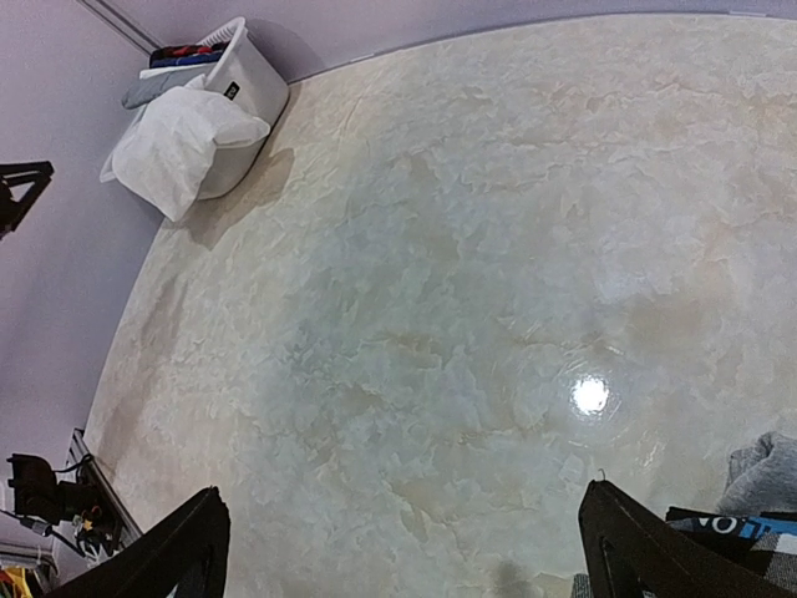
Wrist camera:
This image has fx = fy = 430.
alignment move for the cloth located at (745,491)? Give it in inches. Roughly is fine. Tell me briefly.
The offset is 7 in right and 2 in down.
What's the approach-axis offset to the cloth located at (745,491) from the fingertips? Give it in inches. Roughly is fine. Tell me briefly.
The cloth located at (745,491) is 1 in ahead.
